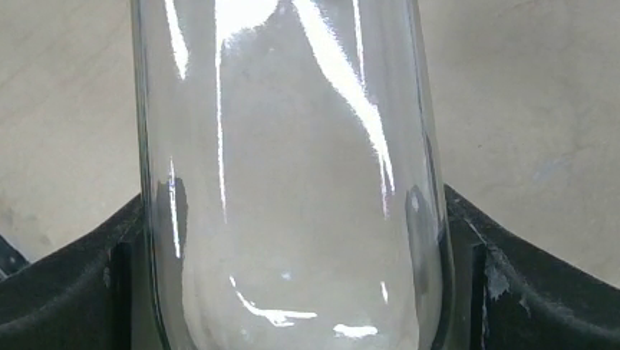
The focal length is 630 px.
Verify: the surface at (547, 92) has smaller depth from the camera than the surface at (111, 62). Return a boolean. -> True
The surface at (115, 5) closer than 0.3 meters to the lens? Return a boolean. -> False
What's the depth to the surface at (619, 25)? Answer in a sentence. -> Seen from the camera, the surface at (619, 25) lies at a depth of 0.337 meters.
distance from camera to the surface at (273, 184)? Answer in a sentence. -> The camera's distance to the surface at (273, 184) comes out to 0.109 meters.
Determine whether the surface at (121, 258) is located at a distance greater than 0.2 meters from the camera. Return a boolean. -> False
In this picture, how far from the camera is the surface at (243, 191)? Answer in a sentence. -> The distance from the camera to the surface at (243, 191) is 0.109 meters.
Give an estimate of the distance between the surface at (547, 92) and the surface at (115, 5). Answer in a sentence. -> A string stretched from the surface at (547, 92) to the surface at (115, 5) would measure 0.289 meters.
